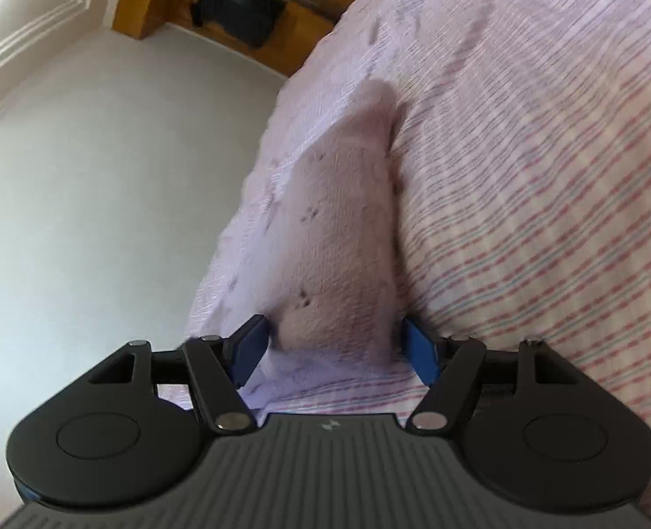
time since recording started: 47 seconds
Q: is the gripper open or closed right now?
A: the gripper is open, with its two fingers spread apart.
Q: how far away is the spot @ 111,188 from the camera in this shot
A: Depth: 200 centimeters.
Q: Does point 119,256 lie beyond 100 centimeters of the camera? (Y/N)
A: Y
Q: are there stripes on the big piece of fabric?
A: yes, there are
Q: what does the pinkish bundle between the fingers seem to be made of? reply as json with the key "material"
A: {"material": "fabric"}
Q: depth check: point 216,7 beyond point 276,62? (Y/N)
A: N
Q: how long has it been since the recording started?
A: 47 seconds
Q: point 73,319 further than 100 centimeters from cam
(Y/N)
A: Y
